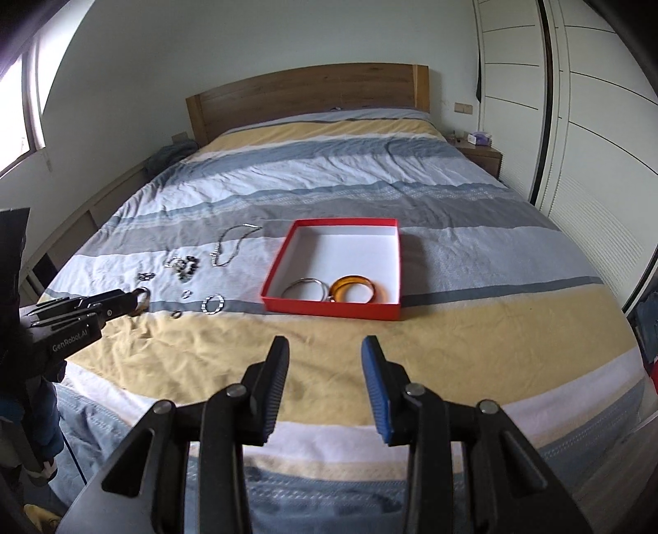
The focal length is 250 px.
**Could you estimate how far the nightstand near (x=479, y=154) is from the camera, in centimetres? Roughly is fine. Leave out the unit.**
138

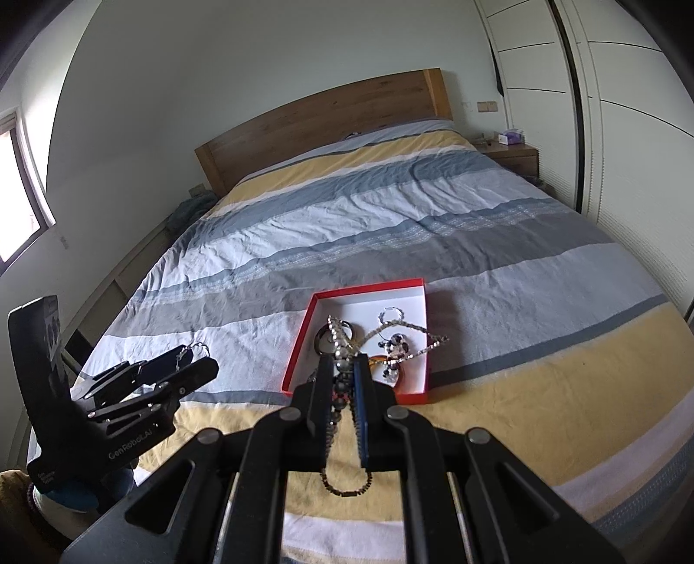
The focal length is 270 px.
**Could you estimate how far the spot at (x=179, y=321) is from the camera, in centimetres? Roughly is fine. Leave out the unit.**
66

